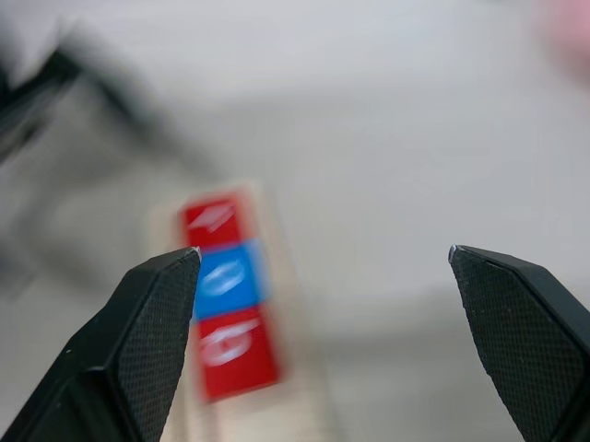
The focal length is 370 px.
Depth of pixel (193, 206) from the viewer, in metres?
0.200 metres.
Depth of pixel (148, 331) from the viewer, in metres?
0.068 metres.
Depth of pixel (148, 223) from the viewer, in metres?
0.201 metres.
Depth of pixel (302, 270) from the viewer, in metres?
0.179 metres.
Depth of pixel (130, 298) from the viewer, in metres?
0.068 metres.
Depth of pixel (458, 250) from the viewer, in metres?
0.100 metres.
